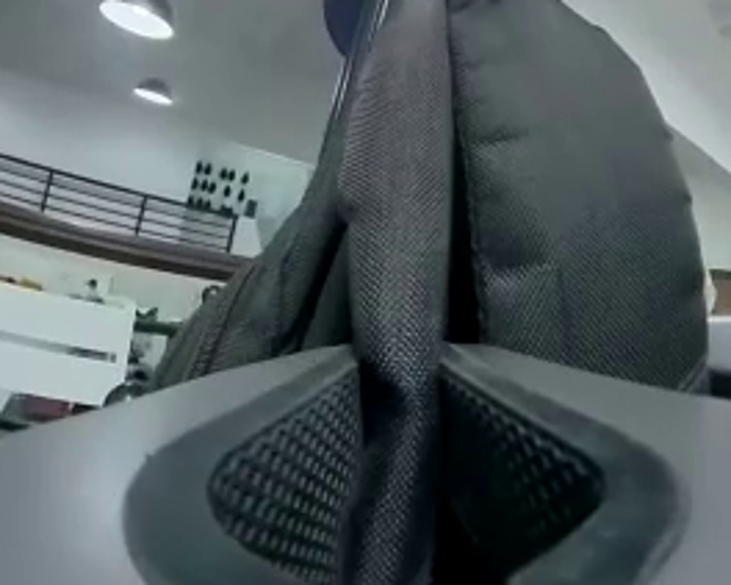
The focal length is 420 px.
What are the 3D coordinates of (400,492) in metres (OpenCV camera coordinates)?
(0.008, 0.053, 0.113)

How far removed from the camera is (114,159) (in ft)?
17.332

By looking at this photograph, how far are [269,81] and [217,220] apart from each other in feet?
9.240

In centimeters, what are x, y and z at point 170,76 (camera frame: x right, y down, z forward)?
(-266.8, -267.7, 476.0)

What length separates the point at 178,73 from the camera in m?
4.683

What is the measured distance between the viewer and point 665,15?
2015 mm

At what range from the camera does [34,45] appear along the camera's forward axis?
3821 millimetres

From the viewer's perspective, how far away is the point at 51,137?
188.33 inches

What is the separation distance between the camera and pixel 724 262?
178.95 inches

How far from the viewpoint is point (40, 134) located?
15.395 feet

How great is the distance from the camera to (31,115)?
4.726 metres

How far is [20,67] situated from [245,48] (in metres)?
3.118

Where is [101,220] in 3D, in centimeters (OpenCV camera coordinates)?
(-379.7, -81.2, 552.8)

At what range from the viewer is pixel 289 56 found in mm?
4258
